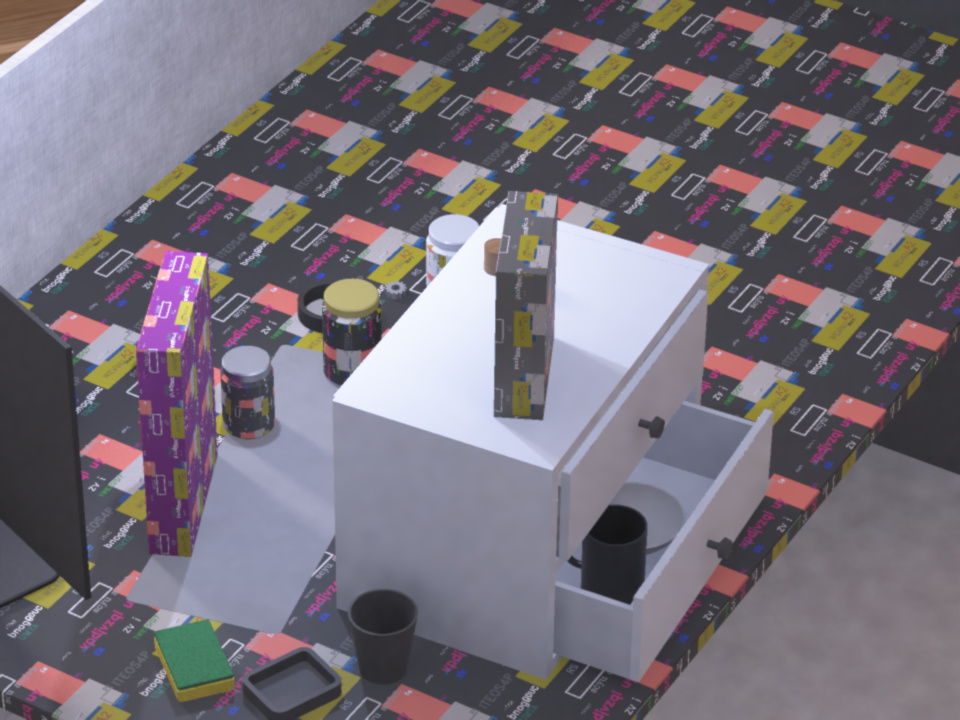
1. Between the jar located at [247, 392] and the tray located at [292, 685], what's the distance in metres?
0.48 m.
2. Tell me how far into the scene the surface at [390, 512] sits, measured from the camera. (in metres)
4.11 m.
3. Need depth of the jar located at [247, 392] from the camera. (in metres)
4.45 m.
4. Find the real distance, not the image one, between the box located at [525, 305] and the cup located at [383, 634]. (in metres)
0.45 m.
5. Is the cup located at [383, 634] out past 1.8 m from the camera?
Yes.
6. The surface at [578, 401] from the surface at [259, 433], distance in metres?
0.61 m.
